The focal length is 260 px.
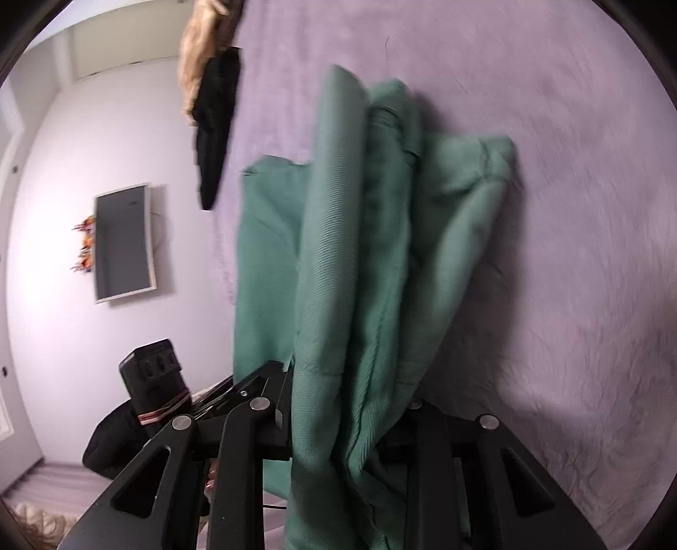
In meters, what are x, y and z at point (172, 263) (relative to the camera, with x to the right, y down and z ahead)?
(-0.991, -0.153, 1.393)

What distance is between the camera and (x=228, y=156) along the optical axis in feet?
1.58

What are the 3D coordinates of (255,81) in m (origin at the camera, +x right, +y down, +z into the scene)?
(-0.115, -0.312, 0.287)

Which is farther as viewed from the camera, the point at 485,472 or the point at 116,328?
the point at 116,328

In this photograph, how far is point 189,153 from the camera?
59.22 inches

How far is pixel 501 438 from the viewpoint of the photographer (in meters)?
0.06

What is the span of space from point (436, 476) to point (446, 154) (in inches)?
4.22

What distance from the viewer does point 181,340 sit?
1360 millimetres

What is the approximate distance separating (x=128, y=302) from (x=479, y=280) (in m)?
1.72

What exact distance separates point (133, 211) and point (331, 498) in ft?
5.93

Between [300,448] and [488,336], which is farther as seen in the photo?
[488,336]

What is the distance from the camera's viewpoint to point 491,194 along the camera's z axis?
7.3 cm

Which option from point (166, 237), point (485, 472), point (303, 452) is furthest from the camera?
point (166, 237)

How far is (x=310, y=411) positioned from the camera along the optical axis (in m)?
0.07

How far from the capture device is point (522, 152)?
0.221 feet

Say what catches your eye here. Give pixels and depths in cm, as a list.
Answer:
- dark garment (216,126): 42.7 cm
- wall-mounted screen (123,241): 119.6 cm

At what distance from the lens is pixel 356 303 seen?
80mm

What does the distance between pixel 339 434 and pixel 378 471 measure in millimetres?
20
